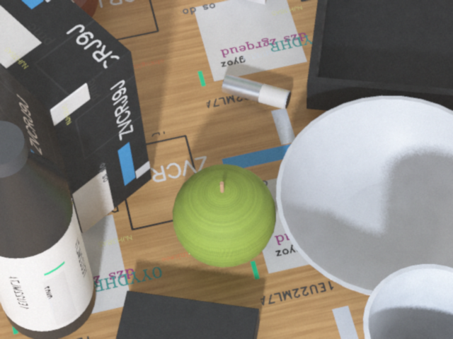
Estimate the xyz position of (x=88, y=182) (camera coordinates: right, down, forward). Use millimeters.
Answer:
(-93, 9, 910)

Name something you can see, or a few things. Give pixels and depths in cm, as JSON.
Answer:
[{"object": "battery", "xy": [256, 91], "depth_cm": 99.5}]

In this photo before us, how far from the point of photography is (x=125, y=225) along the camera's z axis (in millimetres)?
955

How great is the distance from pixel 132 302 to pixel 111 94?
14.2 centimetres

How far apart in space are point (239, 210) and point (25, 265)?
0.493ft

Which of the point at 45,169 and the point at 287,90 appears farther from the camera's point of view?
the point at 287,90

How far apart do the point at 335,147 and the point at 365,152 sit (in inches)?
0.93

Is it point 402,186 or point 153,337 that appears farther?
point 402,186

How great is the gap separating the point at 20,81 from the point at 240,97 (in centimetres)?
21.9

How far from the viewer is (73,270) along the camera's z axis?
0.857 metres

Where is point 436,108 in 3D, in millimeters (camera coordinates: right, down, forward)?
(146, -43, 943)

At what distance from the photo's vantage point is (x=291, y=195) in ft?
3.036

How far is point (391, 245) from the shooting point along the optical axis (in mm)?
933

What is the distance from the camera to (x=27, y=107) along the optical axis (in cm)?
85.5

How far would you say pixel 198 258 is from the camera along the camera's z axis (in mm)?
908

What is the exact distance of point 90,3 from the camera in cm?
104.2

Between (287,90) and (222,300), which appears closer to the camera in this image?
(222,300)

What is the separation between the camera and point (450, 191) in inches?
37.34
